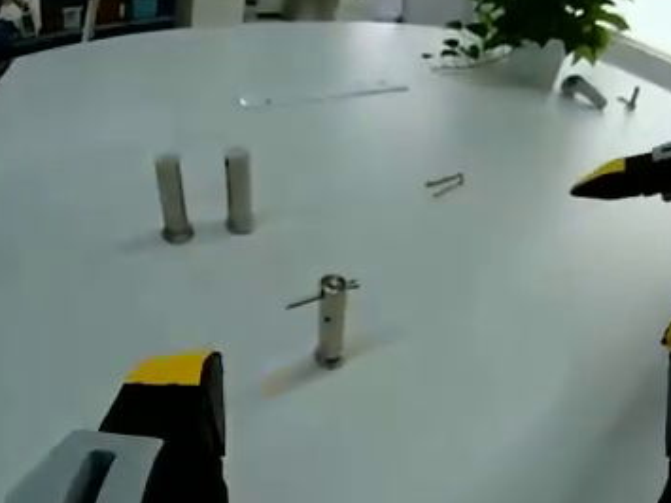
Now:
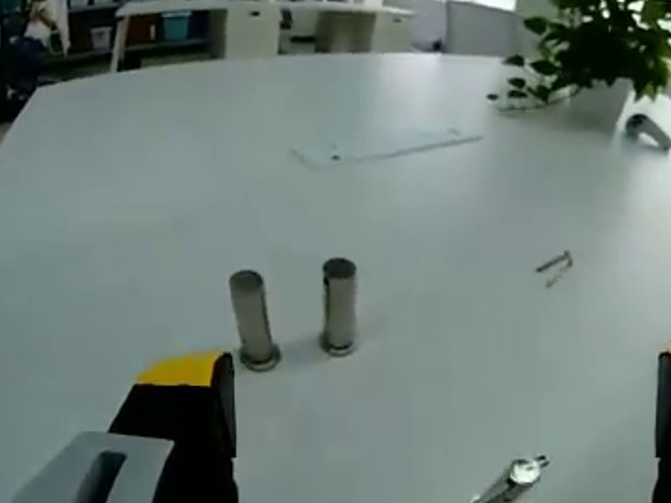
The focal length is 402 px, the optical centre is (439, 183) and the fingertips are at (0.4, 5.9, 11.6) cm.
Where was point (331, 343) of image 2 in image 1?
[235, 224]
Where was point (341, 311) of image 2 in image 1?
[239, 191]
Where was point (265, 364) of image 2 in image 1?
[180, 236]
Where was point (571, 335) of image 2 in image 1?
[449, 235]
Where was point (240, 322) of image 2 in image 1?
[163, 203]
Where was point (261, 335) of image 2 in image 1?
[178, 213]
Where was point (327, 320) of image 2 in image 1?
[230, 204]
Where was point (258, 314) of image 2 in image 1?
[175, 194]
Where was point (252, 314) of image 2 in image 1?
[172, 195]
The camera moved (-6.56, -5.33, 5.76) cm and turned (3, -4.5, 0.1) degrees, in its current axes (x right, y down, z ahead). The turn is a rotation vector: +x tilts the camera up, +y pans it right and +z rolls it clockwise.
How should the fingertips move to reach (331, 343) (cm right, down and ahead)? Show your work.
In image 1: (235, 224)
Lens distortion: too large to triangulate
Depth by eye ≈ 22.9 cm
Right of the camera ≈ -6.7 cm
Down from the camera ≈ 9.9 cm
Offset = (right, down, depth) - fingertips = (-6.7, 9.9, 22.9) - (0.4, 5.9, 11.6) = (-7.1, 4.0, 11.3) cm
Between the fingers? no
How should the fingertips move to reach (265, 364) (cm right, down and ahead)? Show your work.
In image 1: (180, 236)
Lens distortion: too large to triangulate
Depth by eye ≈ 20.7 cm
Right of the camera ≈ -10.4 cm
Down from the camera ≈ 10.8 cm
Offset = (right, down, depth) - fingertips = (-10.4, 10.8, 20.7) - (0.4, 5.9, 11.6) = (-10.8, 4.9, 9.1) cm
Between the fingers? no
